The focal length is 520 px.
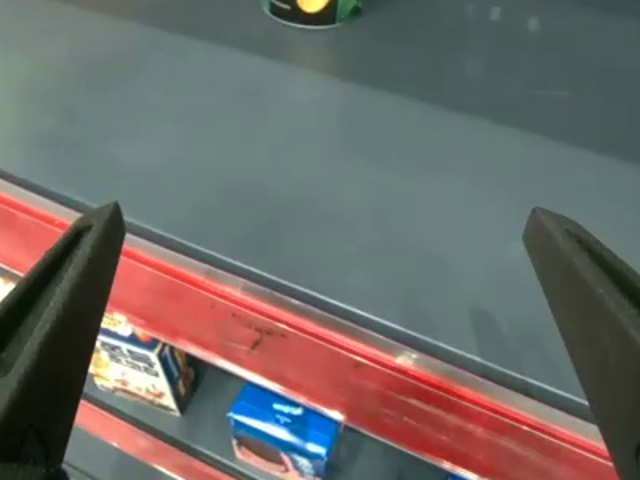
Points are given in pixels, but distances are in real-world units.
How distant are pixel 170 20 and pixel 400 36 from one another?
0.134 metres

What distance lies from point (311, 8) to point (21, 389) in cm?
27.5

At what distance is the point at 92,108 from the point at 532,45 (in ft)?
0.795

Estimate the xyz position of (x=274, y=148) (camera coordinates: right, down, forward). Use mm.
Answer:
(-22, -43, 243)

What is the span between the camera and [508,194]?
234 mm

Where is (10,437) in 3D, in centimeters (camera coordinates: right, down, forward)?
(-4.2, 2.7, 6.8)

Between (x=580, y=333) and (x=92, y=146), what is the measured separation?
21.5 centimetres

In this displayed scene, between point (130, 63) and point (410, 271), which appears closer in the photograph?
point (410, 271)

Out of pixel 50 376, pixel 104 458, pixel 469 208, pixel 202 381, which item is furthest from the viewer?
pixel 104 458

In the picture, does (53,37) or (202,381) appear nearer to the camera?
(53,37)

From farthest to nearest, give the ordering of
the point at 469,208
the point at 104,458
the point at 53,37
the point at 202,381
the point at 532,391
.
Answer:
1. the point at 104,458
2. the point at 202,381
3. the point at 53,37
4. the point at 469,208
5. the point at 532,391

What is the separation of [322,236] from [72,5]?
0.732 ft

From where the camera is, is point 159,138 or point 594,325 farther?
point 159,138

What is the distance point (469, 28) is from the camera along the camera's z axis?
30.9cm

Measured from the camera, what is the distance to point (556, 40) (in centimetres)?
30.6

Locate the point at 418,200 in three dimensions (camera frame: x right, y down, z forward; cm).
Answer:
(4.2, -1.7, 22.9)

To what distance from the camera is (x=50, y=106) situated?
0.829 ft

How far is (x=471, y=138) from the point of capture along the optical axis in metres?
0.253

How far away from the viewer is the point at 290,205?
22.4 cm

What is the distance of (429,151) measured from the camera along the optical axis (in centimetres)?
24.7

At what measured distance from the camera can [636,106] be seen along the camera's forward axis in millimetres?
275

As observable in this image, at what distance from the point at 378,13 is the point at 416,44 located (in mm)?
35

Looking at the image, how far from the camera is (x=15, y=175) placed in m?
0.227
